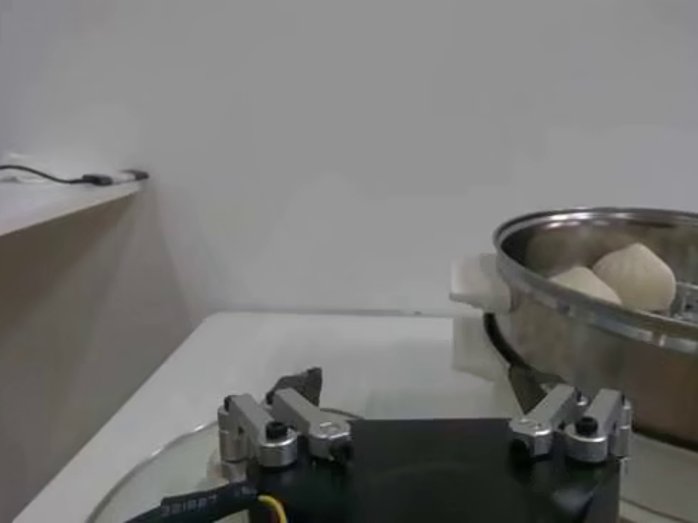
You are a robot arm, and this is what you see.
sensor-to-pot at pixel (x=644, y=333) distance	23.4 centimetres
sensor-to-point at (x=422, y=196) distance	67.7 centimetres
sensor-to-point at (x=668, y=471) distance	25.0 centimetres
